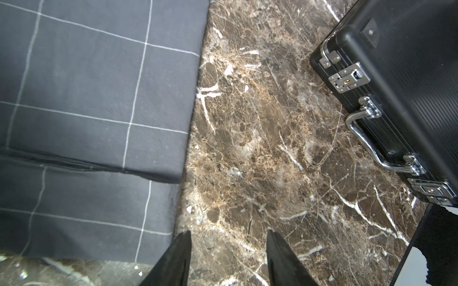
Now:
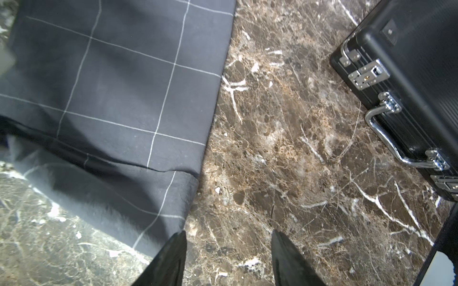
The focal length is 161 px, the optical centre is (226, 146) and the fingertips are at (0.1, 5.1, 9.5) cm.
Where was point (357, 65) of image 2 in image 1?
[337, 67]
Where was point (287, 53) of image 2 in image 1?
[264, 53]
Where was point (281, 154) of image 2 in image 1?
[258, 165]
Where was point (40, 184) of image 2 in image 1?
out of view
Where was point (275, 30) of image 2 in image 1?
[250, 27]
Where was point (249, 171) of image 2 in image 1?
[224, 186]
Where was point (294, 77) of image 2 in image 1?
[272, 79]
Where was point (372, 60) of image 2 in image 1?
[352, 63]
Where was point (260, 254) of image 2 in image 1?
[237, 273]
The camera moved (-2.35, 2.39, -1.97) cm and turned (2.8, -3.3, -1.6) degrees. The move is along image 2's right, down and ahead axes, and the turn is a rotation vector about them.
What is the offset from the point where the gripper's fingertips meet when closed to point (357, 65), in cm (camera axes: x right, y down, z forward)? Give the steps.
Same point in image 1: (337, 67)
Lens distortion: small, but non-square pixels can throw off triangulation
Depth ≈ 21.8 cm
Right of the camera ≈ 17.8 cm
Down from the camera ≈ -10.3 cm
Offset = (right, down, depth) - fingertips = (17.8, -10.3, 21.8) - (0.1, 5.1, 9.5) = (17.7, -15.4, 12.3) cm
Is that point where the fingertips would close? no
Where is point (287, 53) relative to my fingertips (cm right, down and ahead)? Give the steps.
Same point in image 1: (264, 53)
Lens distortion: small
With the camera's turn undone = (264, 53) rotated by (-2.8, 3.3, 1.6) degrees = (275, 63)
Disparity in x = 275 - 287 = -12 px
Pixels from centre = 275 - 226 = 49 px
Depth = (focal length × move right - pixels from centre × move ahead) / disparity = (161 × (-2.35) - 49 × (-1.97)) / (-12) = (-378.35 - (-96.53)) / (-12) = -281.82 / (-12) = 23.5 cm
Right of the camera ≈ 8.9 cm
Down from the camera ≈ -12.7 cm
Offset = (right, down, depth) - fingertips = (8.9, -12.7, 23.5) - (0.1, 5.1, 9.5) = (8.8, -17.8, 14.0) cm
Is that point where the fingertips would close? no
